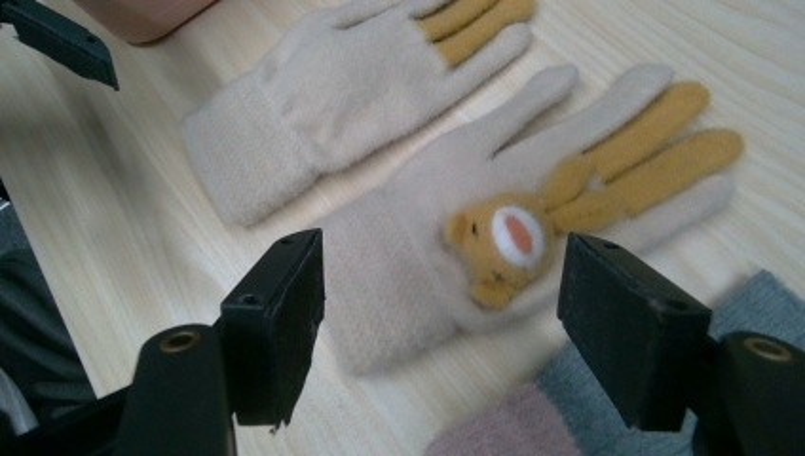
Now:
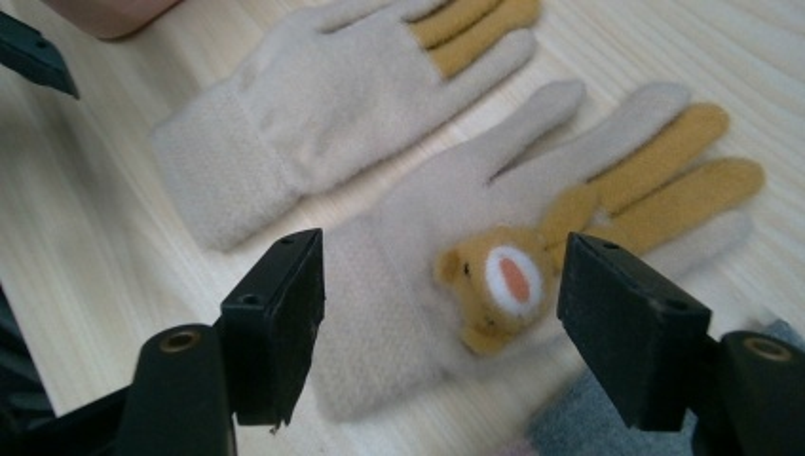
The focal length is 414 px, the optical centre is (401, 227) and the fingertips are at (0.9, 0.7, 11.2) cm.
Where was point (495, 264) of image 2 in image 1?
[501, 221]
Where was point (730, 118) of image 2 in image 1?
[710, 94]
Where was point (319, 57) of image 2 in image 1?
[336, 49]
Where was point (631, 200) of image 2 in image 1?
[623, 168]
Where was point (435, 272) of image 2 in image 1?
[445, 235]
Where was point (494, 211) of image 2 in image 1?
[498, 180]
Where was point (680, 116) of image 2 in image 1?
[665, 93]
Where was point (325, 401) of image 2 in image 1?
[345, 355]
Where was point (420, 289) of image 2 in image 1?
[431, 252]
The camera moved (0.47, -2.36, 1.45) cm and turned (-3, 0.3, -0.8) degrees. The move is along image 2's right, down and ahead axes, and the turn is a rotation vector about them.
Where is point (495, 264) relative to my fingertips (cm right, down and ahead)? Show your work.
Same point in image 1: (501, 221)
Lens distortion: small
Corrected for the turn = (501, 221) rotated by (3, -0.3, 0.8) degrees = (499, 201)
Parallax in y = 201 - 264 = -63 px
Pixels from centre = 201 - 227 = -26 px
Depth = (focal length × move down - pixels from centre × move ahead) / parallax = (414 × (-2.36) - (-26) × 1.45) / (-63) = (-977.04 - (-37.7)) / (-63) = -939.34 / (-63) = 14.9 cm
Right of the camera = (x - centre x) × depth / focal length = (495 - 401) × 14.9 / 414 = 3.4 cm
Down from the camera = (y - centre y) × depth / focal length = (264 - 227) × 14.9 / 414 = 1.3 cm
From the fingertips = (right, down, depth) - fingertips = (3.4, 1.3, 14.9) - (0.9, 0.7, 11.2) = (2.5, 0.6, 3.7) cm
If I closed now, would that point be between the fingertips? no
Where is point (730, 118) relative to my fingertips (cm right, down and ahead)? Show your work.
Same point in image 1: (710, 94)
Lens distortion: small
Corrected for the turn = (710, 94) rotated by (3, -0.3, 0.8) degrees = (714, 75)
Parallax in y = 75 - 118 = -43 px
Pixels from centre = 75 - 227 = -152 px
Depth = (focal length × move down - pixels from centre × move ahead) / parallax = (414 × (-2.36) - (-152) × 1.45) / (-43) = (-977.04 - (-220.4)) / (-43) = -756.64 / (-43) = 17.6 cm
Right of the camera = (x - centre x) × depth / focal length = (730 - 401) × 17.6 / 414 = 14.0 cm
Down from the camera = (y - centre y) × depth / focal length = (118 - 227) × 17.6 / 414 = -4.6 cm
From the fingertips = (right, down, depth) - fingertips = (14.0, -4.6, 17.6) - (0.9, 0.7, 11.2) = (13.1, -5.3, 6.4) cm
If I closed now, would that point be between the fingertips? no
